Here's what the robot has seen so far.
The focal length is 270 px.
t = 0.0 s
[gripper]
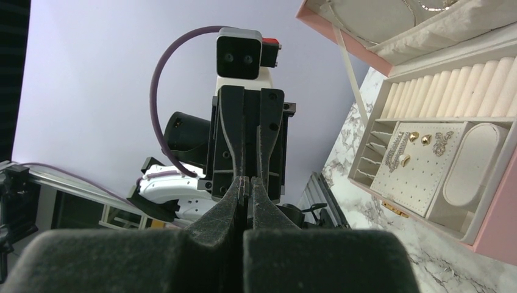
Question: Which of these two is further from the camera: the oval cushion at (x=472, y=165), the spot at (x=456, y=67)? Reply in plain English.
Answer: That's the spot at (x=456, y=67).

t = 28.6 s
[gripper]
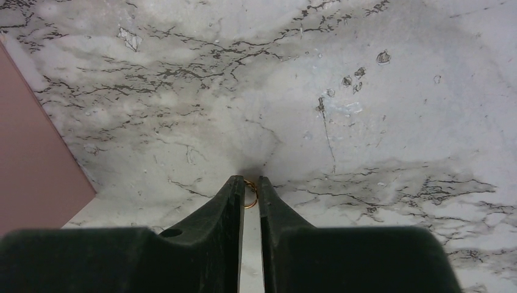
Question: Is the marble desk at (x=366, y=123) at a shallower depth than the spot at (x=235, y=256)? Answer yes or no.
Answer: no

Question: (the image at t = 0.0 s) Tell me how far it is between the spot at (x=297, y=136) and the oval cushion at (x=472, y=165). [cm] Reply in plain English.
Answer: Best guess: 59.8 centimetres.

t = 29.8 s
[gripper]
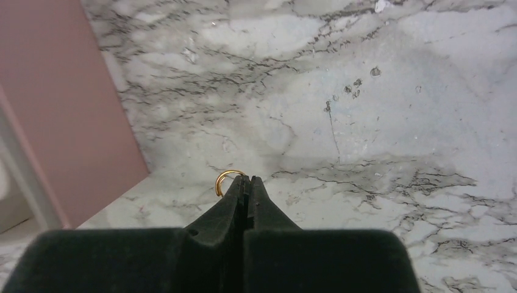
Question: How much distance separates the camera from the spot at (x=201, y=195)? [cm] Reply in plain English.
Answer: About 21.0 centimetres.

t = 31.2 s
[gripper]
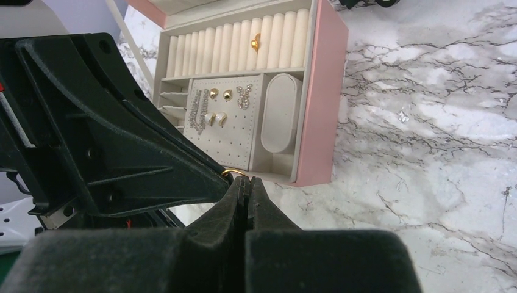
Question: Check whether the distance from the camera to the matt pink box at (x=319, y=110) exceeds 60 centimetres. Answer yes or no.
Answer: no

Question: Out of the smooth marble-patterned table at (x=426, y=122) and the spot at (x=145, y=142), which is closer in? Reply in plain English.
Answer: I'd say the spot at (x=145, y=142).

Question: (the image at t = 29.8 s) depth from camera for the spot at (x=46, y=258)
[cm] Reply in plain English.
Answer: I'd say 3.1 centimetres.

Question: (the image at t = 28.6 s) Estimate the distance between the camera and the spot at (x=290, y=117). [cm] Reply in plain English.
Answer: Maybe 13.7 centimetres.

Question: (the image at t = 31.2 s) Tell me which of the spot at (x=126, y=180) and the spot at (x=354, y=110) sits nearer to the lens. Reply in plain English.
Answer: Looks like the spot at (x=126, y=180).

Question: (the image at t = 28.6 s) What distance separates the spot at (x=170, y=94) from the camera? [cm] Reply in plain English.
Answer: About 13.6 centimetres.

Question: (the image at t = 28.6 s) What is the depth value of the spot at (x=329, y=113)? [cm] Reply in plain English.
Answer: Maybe 13.5 centimetres.

